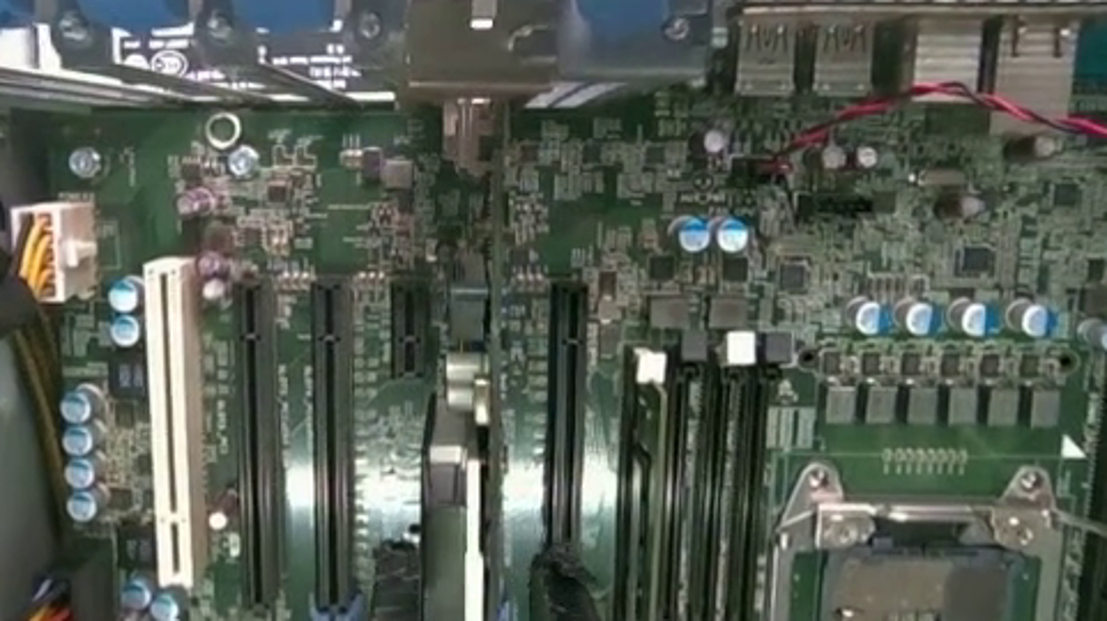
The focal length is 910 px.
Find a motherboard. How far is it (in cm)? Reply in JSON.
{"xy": [756, 353], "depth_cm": 22.2}
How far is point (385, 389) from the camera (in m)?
0.24
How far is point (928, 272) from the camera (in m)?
0.23
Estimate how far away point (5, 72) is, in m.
0.14
